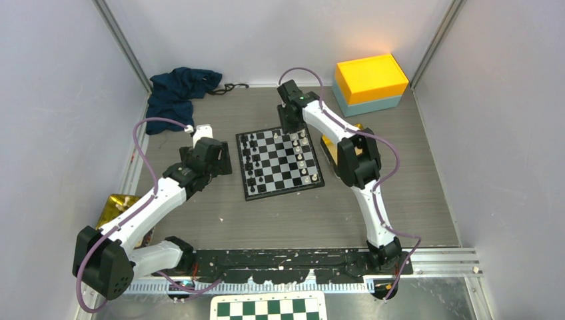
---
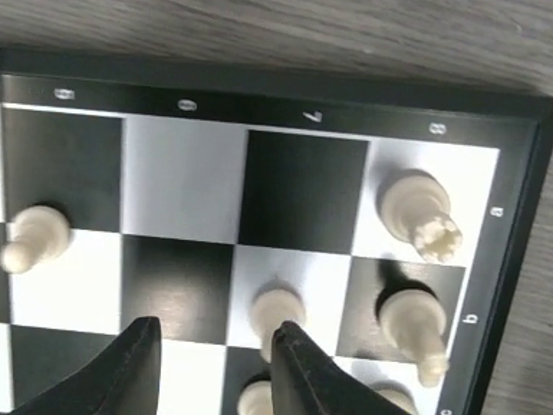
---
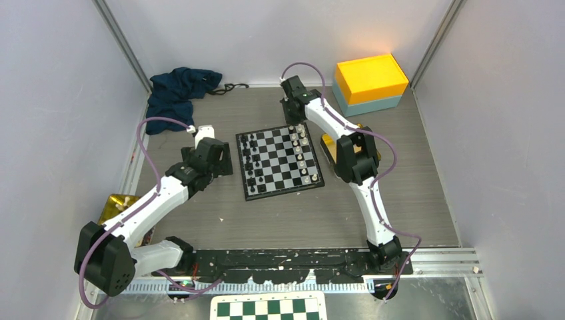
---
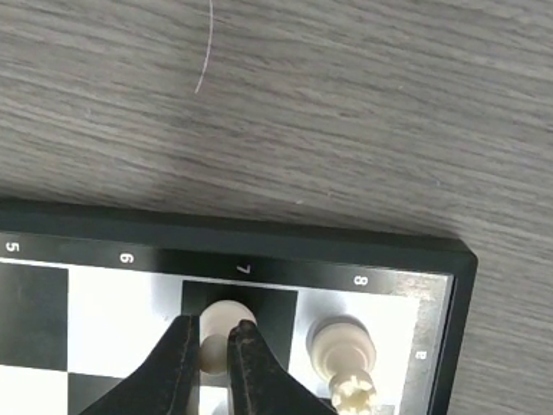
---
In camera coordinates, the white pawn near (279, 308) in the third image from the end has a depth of 0.17 m.
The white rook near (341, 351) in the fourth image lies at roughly 0.16 m from the camera.
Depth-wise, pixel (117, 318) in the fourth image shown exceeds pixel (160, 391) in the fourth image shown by 0.08 m.
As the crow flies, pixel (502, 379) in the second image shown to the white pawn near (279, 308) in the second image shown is 0.08 m.
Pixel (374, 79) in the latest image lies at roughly 0.17 m from the camera.
